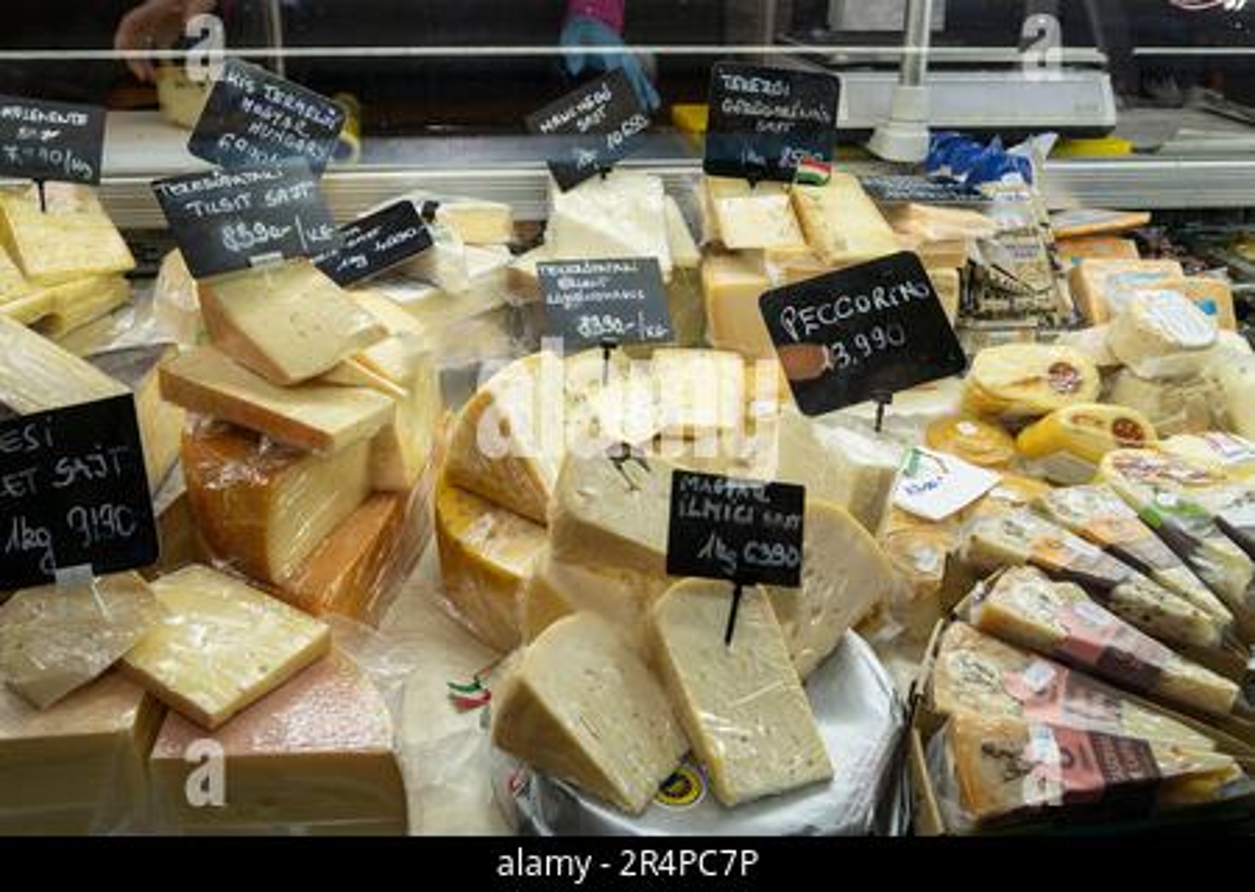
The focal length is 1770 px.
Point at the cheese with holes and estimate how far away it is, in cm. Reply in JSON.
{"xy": [1038, 692], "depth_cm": 91.9}
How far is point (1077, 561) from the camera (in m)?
0.987
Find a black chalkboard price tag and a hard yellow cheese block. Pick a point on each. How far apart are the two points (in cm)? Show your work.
Black chalkboard price tag: at (860, 333), depth: about 105.5 cm
Hard yellow cheese block: at (291, 762), depth: about 90.7 cm
Difference across the image: about 38.6 cm
Depth difference = 105.5 - 90.7 = 14.8 cm
Distance = sqrt(difference across the image^2 + depth difference^2) = sqrt(38.6^2 + 14.8^2) = 41.3 cm
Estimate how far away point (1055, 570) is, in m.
0.987
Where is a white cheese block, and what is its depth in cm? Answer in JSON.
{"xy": [737, 692], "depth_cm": 89.9}
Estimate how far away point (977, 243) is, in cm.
136.8
